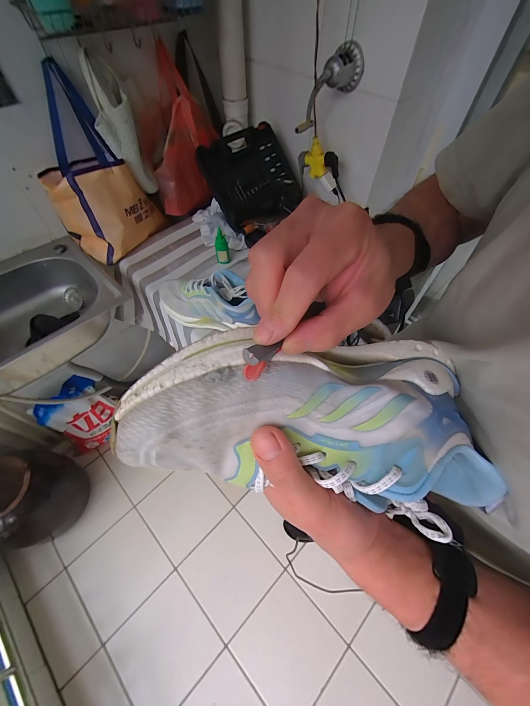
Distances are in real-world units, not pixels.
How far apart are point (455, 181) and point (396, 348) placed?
18.7 cm

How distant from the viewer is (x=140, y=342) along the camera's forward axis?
1328 millimetres

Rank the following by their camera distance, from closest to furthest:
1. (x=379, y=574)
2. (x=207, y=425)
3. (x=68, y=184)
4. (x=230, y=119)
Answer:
1. (x=207, y=425)
2. (x=379, y=574)
3. (x=68, y=184)
4. (x=230, y=119)

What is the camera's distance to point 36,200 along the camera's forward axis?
2.571 ft

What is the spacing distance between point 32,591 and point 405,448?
4.902 feet

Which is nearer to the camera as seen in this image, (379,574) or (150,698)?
(379,574)

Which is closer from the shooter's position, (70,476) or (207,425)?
(207,425)

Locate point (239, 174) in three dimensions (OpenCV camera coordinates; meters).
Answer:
(-0.080, -0.553, 0.880)

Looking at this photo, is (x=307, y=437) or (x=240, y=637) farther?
(x=240, y=637)

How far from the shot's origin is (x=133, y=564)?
1237 millimetres

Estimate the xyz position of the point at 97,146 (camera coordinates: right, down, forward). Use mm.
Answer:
(-437, -539, 739)

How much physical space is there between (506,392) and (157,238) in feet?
3.084

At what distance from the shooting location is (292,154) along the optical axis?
0.927m

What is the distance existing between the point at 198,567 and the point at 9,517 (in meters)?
0.674

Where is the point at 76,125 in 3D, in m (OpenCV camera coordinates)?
(-0.463, -0.562, 0.699)

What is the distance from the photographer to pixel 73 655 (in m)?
1.000

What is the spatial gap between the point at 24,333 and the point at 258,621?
1.273 meters

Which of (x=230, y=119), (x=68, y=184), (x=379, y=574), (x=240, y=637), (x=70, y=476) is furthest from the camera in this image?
(x=70, y=476)

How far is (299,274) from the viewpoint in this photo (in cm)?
16.1

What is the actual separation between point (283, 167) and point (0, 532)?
4.841ft

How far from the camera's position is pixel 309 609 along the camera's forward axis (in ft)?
3.489

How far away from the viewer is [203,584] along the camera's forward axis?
109.7cm

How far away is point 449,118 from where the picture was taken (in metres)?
0.793
